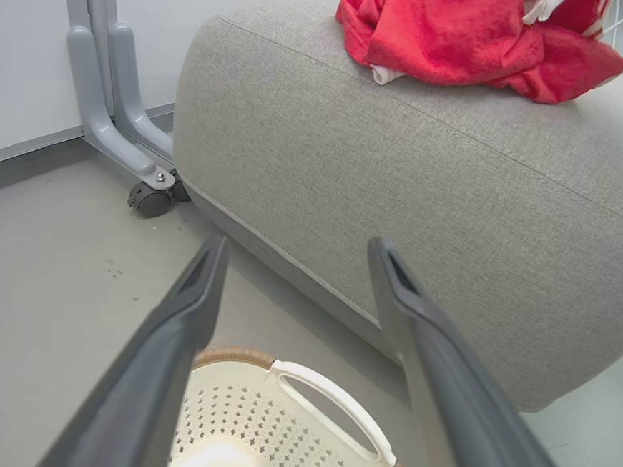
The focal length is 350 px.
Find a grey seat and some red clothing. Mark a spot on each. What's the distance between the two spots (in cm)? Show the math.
Grey seat: pixel (436, 197), depth ≈ 30.3 cm
Red clothing: pixel (458, 40), depth ≈ 28.2 cm
Gap across the image ≈ 12.8 cm
Depth gap = 30.3 − 28.2 = 2.1 cm
Straight-line distance = √(gap across the image² + depth gap²) = √(12.8² + 2.1²) = 13.0 cm
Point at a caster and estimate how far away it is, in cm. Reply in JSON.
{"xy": [147, 197], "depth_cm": 58.2}
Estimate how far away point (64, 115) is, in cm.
57.7
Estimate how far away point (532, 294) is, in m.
0.29
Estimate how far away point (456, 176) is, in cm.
29.3
